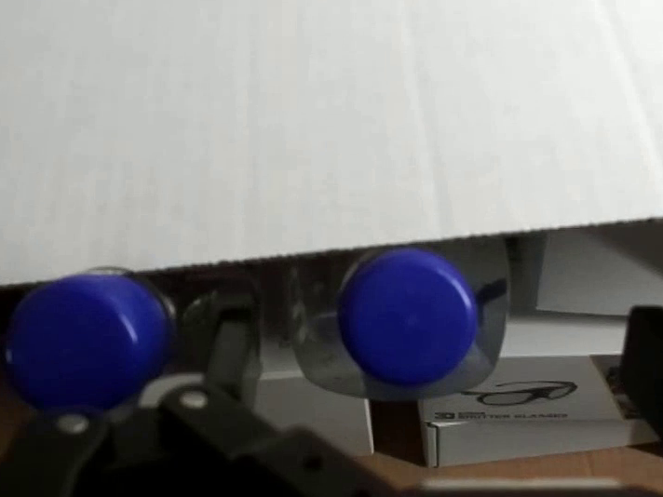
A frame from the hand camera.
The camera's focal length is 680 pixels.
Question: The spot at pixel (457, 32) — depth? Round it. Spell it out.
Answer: Seven inches.

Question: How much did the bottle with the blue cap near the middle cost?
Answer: Can't tell from the photo

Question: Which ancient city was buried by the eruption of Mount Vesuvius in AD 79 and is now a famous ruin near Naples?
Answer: Pompeii was buried by the eruption of Mount Vesuvius in AD 79.

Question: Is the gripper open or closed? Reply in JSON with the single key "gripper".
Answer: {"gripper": "open"}

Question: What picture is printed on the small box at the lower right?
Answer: A pair of glasses

